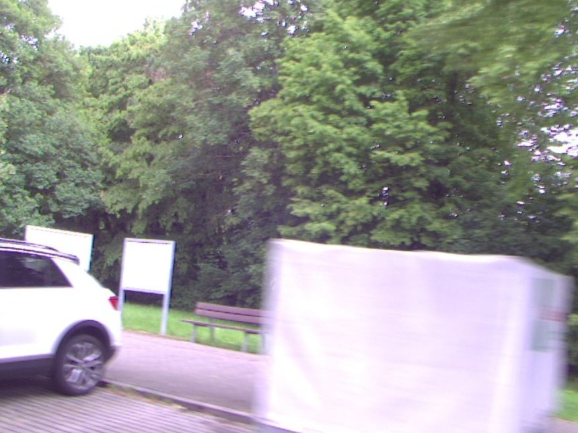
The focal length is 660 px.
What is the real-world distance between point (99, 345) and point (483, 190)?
1490 cm

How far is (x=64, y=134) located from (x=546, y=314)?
2996 centimetres

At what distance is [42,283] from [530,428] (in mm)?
5249

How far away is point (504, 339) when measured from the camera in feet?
8.84

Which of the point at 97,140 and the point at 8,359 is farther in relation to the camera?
the point at 97,140

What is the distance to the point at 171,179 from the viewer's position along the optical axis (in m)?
28.0

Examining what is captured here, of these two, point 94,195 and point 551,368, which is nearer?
point 551,368

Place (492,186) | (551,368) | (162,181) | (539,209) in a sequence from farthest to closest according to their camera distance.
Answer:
(162,181), (539,209), (492,186), (551,368)

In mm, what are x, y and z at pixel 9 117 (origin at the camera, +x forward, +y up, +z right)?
(28982, 3898, -11829)

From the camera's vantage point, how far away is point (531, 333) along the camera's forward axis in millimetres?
3052

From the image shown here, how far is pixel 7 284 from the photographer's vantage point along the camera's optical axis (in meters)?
6.35

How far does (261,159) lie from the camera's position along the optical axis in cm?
2140

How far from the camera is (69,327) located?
6909mm

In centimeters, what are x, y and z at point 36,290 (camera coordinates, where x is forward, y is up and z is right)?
(663, -73, -252)

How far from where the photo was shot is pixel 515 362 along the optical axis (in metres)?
2.77

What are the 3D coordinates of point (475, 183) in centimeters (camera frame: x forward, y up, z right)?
(2008, 90, 557)

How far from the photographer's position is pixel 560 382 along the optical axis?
4293 millimetres

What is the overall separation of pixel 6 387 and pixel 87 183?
24921mm

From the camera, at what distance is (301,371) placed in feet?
10.1

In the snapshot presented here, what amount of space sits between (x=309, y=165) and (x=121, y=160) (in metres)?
15.8

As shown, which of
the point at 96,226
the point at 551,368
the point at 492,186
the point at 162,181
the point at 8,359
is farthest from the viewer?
the point at 96,226

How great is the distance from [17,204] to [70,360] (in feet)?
76.6

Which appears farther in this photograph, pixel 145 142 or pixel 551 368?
pixel 145 142
